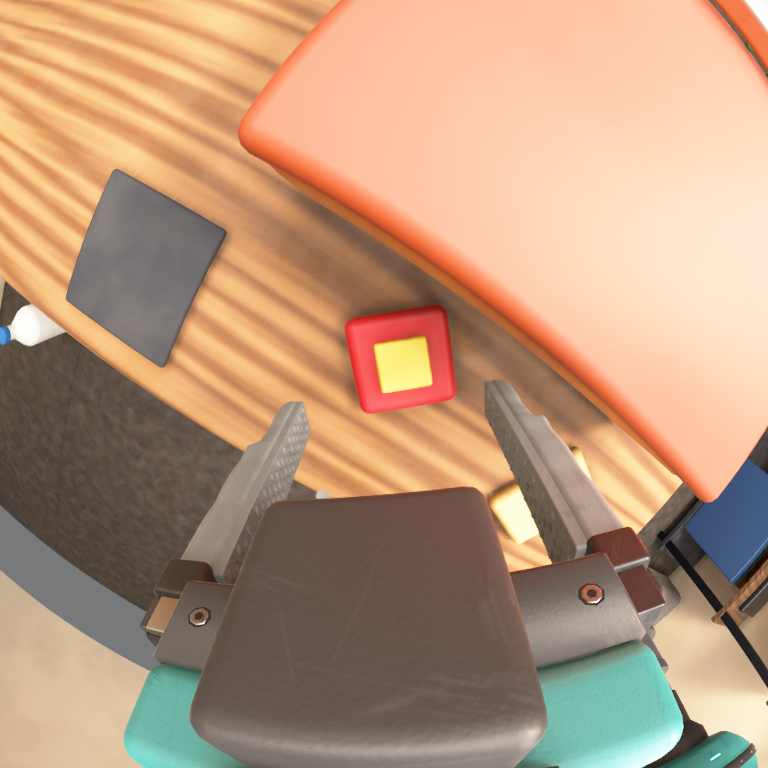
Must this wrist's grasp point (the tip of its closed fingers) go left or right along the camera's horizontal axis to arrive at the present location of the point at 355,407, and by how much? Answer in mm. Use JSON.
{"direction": "left", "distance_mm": 23}

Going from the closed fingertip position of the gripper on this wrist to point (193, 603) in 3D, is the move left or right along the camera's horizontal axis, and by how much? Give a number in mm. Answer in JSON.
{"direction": "left", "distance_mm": 40}

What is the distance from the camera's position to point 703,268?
101 millimetres

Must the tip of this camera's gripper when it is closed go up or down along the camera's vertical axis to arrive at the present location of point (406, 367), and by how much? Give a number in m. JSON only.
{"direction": "up", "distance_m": 0.020}

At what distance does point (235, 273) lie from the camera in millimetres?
205

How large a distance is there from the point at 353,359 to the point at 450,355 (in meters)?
0.06

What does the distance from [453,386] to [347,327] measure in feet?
0.23

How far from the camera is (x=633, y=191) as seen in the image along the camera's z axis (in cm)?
9.2

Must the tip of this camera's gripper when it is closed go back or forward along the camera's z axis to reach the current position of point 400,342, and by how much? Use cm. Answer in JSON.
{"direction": "forward", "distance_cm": 3.8}

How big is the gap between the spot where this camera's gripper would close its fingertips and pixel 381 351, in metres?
0.05

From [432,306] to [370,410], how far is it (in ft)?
0.23

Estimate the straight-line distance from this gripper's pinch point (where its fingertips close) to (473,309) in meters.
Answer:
0.09

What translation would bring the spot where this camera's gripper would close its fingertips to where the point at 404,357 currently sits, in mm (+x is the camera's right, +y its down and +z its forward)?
(6, -26, 41)

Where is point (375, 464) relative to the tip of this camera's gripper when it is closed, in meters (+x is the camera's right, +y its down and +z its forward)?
(-0.011, 0.044, 0.085)

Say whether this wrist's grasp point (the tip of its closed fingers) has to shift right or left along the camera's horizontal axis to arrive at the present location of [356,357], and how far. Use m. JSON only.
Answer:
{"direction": "left", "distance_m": 0.021}

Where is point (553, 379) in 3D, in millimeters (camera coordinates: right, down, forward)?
(114, -3, 236)

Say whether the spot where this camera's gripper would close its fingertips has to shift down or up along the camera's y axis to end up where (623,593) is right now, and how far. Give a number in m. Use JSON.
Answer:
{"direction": "down", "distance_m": 0.024}

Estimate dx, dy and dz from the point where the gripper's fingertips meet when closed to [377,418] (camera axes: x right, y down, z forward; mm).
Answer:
(-9, 11, 72)

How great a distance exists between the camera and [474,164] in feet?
0.30

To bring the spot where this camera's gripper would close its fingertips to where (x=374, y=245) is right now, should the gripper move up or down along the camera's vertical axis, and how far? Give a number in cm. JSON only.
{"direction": "up", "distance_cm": 8.9}
